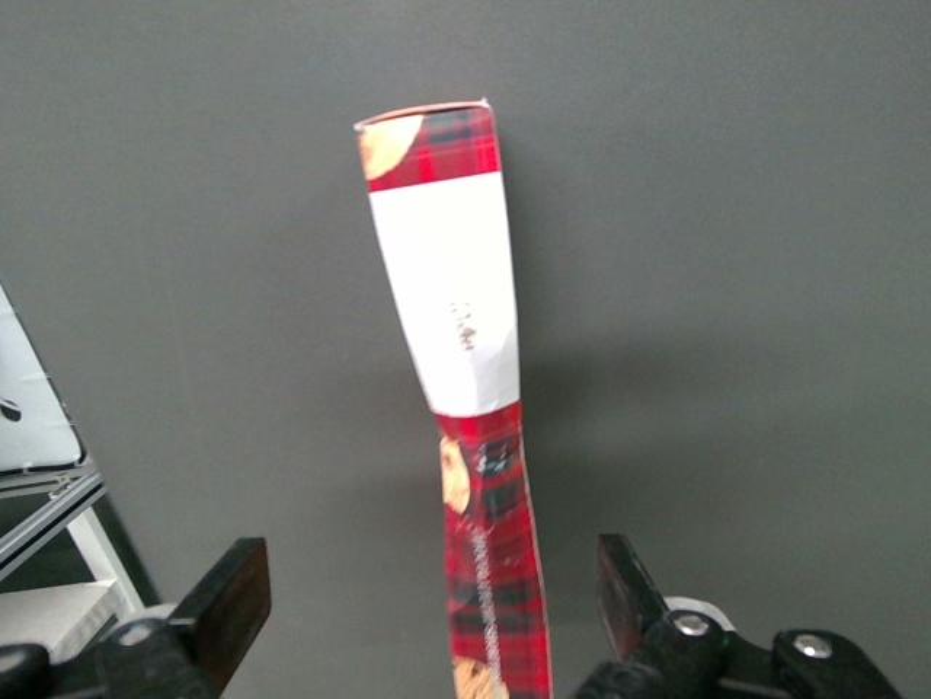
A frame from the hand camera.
The left-right offset of the red cookie box at column 444, row 277 with respect to the end effector is 0.005 metres to the right.
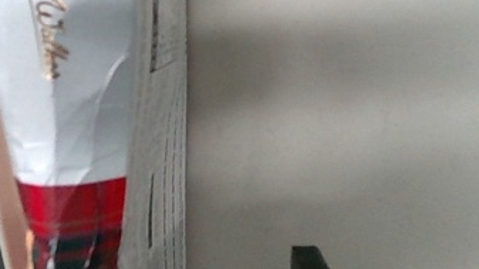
The left-right offset of the red cookie box at column 70, row 84 with respect to the end effector is 0.009 metres to the left.
